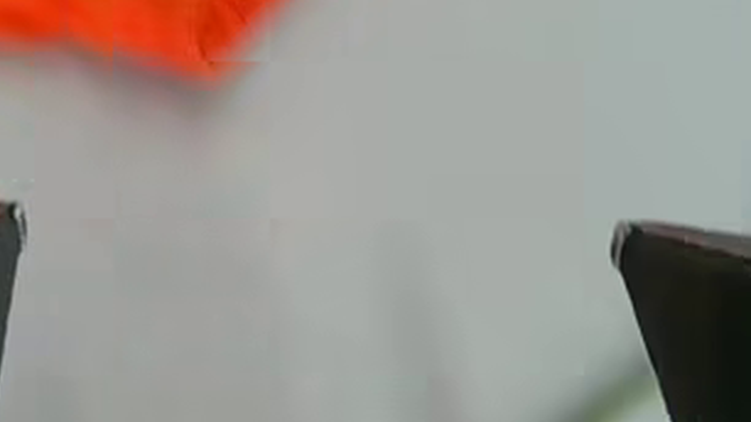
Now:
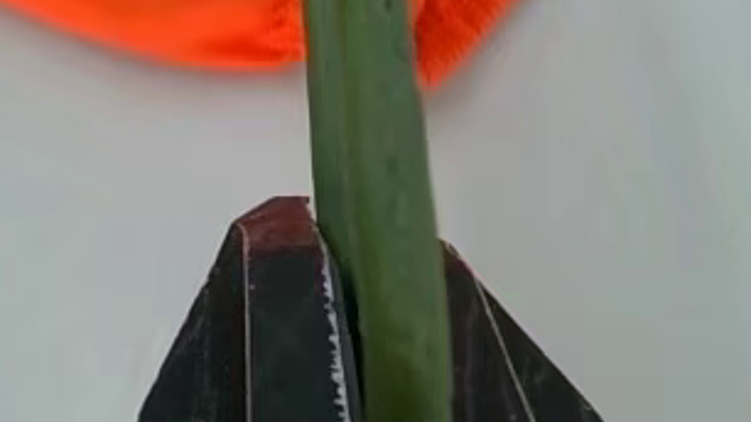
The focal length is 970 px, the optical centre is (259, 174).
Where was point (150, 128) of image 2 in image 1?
out of view
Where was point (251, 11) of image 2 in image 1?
out of view
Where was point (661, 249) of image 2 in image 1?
[414, 239]
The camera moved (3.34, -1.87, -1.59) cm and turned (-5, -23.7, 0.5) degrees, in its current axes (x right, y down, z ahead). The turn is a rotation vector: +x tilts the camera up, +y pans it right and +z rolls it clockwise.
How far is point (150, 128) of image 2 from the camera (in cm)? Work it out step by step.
In image 1: out of view, so can't triangulate
Depth ≈ 20.4 cm
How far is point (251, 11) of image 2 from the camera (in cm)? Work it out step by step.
In image 1: out of view, so can't triangulate
Depth ≈ 19.5 cm
